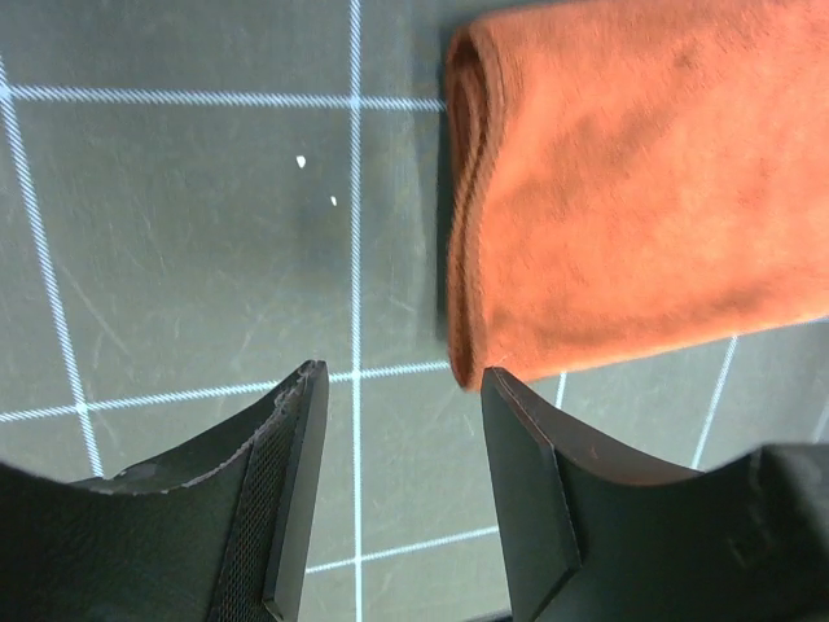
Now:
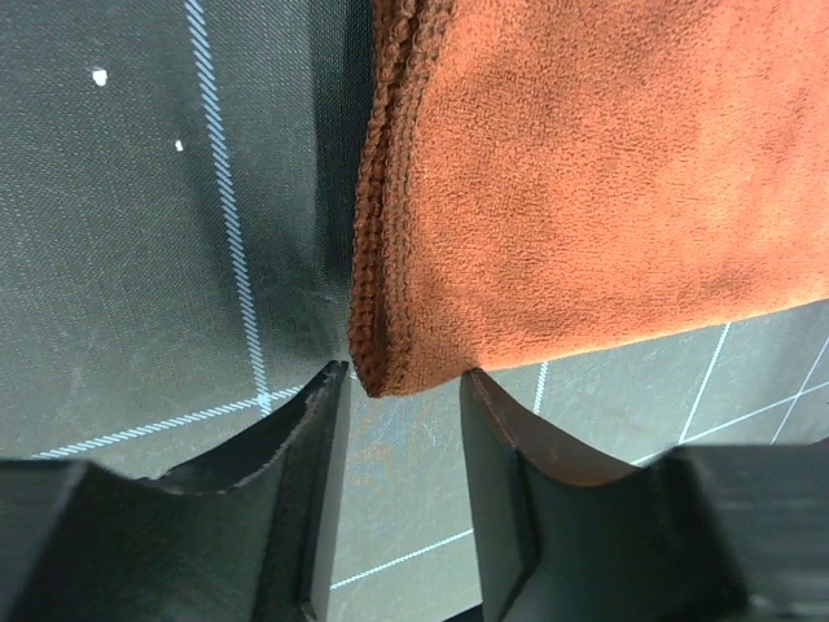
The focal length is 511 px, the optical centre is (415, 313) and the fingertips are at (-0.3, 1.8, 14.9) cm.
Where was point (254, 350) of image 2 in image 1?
[356, 338]
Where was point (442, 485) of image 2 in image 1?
[475, 476]
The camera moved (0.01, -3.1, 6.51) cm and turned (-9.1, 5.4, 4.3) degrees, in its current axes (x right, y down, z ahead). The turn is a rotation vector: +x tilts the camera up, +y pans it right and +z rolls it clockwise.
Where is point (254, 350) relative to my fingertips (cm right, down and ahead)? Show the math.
Same point in image 1: (356, 338)
Lens distortion: small
Without the rotation = (356, 338) rotated by (9.1, -5.4, -4.3) degrees = (305, 263)
Parallax in y = 263 - 350 = -87 px
Pixels from centre = 263 - 313 = -50 px
Depth = (focal length * move down - pixels from centre * move ahead) / parallax = (511 * (-3.1) - (-50) * 6.51) / (-87) = (-1584.1 - (-325.5)) / (-87) = -1258.6 / (-87) = 14.5 cm
Right of the camera = (x - centre x) * depth / focal length = (254 - 415) * 14.5 / 511 = -4.6 cm
Down from the camera = (y - centre y) * depth / focal length = (350 - 313) * 14.5 / 511 = 1.0 cm
From the fingertips = (right, down, depth) - fingertips = (-4.6, 1.0, 14.5) - (-0.3, 1.8, 14.9) = (-4.3, -0.8, -0.4) cm
Between the fingers? maybe
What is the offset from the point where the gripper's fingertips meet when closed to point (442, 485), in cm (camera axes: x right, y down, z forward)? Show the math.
Same point in image 1: (475, 476)
Lens distortion: small
Without the rotation = (475, 476) rotated by (9.1, -5.4, -4.3) degrees = (434, 386)
Parallax in y = 386 - 485 = -99 px
Pixels from centre = 386 - 313 = 73 px
Depth = (focal length * move down - pixels from centre * move ahead) / parallax = (511 * (-3.1) - 73 * 6.51) / (-99) = (-1584.1 - 475.23) / (-99) = -2059.33 / (-99) = 20.8 cm
Right of the camera = (x - centre x) * depth / focal length = (442 - 415) * 20.8 / 511 = 1.1 cm
Down from the camera = (y - centre y) * depth / focal length = (485 - 313) * 20.8 / 511 = 7.0 cm
From the fingertips = (right, down, depth) - fingertips = (1.1, 7.0, 20.8) - (-0.3, 1.8, 14.9) = (1.4, 5.2, 5.9) cm
Between the fingers? no
